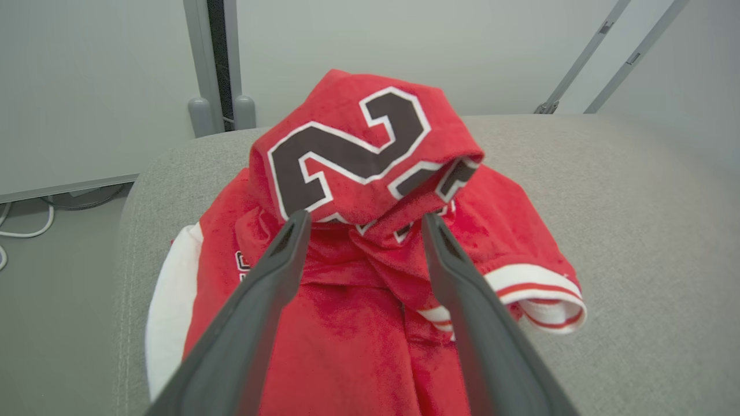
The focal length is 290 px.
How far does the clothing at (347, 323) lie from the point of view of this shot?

Approximately 0.130 meters

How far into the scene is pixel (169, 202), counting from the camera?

Approximately 0.235 meters

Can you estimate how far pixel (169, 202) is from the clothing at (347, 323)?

Approximately 0.198 meters

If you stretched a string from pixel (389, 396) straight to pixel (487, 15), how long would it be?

Approximately 0.777 meters

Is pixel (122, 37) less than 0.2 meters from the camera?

No

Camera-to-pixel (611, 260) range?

Approximately 0.274 meters

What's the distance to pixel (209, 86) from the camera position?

Approximately 0.509 meters

